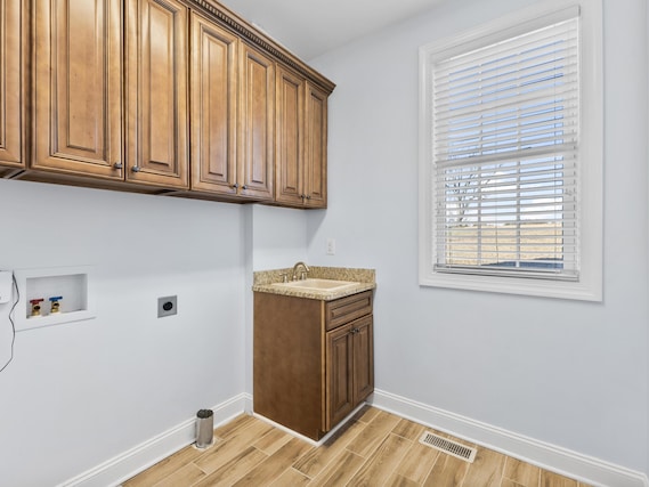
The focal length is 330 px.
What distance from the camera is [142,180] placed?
1.49m

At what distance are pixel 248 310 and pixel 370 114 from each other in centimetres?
176

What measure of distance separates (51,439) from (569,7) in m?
3.42

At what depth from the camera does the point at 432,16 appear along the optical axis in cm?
232

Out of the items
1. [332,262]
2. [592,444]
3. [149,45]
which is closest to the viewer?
[149,45]

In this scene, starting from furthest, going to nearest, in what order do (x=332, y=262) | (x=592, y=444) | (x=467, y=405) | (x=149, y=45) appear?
1. (x=332, y=262)
2. (x=467, y=405)
3. (x=592, y=444)
4. (x=149, y=45)

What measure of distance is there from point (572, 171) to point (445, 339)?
48.9 inches

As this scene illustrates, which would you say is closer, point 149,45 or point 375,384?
point 149,45

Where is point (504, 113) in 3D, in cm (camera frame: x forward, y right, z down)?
(208, 109, -79)

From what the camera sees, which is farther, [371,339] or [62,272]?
[371,339]

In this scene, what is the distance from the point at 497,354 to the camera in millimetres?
2116

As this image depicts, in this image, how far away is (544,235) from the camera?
1963mm

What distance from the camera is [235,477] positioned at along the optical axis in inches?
70.6

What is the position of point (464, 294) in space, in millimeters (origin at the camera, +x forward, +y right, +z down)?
(2224, 908, 335)

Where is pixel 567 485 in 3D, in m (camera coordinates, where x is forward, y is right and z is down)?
(1.82, 1.27, 1.27)

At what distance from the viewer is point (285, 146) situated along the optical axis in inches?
92.2

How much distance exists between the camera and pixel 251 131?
6.78ft

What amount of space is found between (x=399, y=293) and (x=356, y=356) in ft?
1.80

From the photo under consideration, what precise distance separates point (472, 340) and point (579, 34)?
1.82 metres

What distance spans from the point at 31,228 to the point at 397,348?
7.51 ft

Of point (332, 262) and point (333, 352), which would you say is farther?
point (332, 262)

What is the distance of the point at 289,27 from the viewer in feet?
8.09

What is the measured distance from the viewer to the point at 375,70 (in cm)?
256
